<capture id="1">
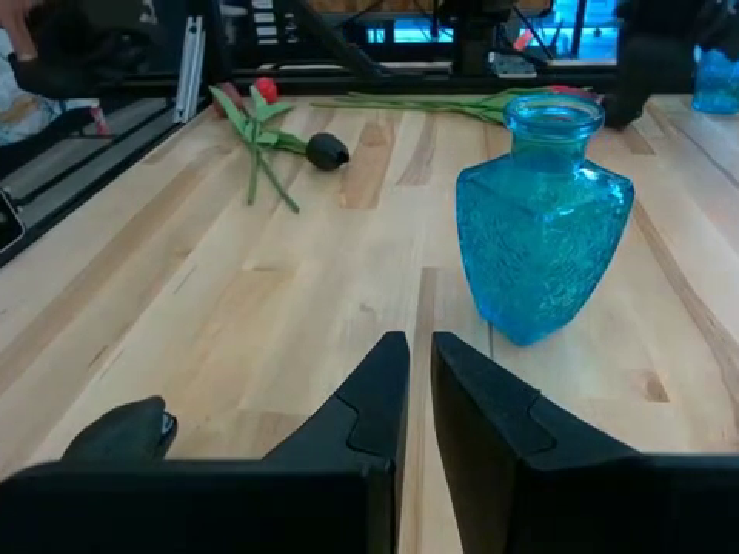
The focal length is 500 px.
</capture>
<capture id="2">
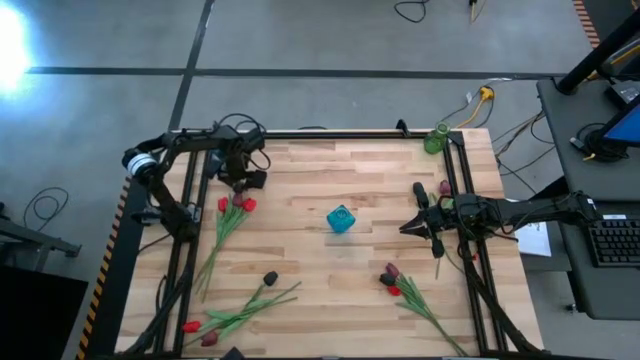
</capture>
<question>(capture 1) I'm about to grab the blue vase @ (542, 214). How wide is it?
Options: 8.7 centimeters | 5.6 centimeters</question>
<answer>8.7 centimeters</answer>
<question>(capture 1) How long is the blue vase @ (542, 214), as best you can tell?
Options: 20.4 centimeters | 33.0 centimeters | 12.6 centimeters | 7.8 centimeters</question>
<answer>12.6 centimeters</answer>
